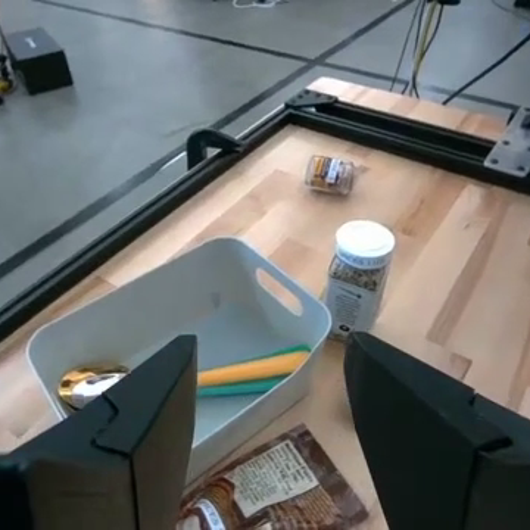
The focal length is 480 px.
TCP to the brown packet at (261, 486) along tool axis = 16.3cm
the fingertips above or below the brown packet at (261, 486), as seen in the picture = above
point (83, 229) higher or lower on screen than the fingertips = higher
